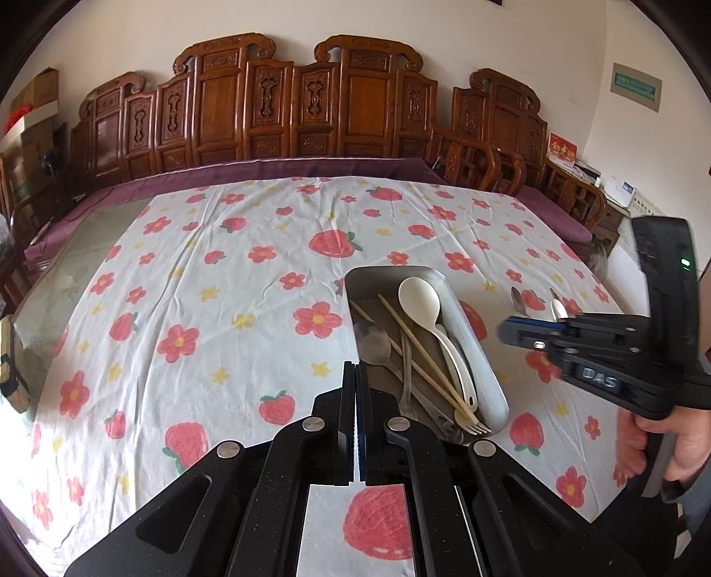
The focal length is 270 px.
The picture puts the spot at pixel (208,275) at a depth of 35.3 centimeters.
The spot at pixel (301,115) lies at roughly 101.7 centimeters from the camera.
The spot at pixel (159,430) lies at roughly 19.6 centimeters from the camera.
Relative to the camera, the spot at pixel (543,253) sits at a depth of 51.0 centimeters.
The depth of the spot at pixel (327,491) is 18.8 centimeters.
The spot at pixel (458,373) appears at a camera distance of 25.8 centimeters.
